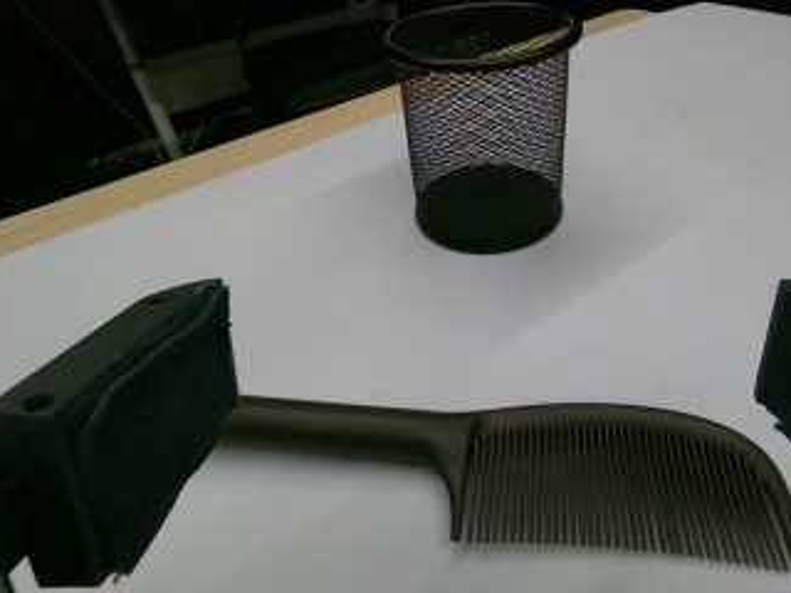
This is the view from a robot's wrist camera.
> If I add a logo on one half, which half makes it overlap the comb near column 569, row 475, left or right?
Right
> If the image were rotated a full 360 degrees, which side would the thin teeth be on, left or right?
Right
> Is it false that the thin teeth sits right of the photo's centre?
No
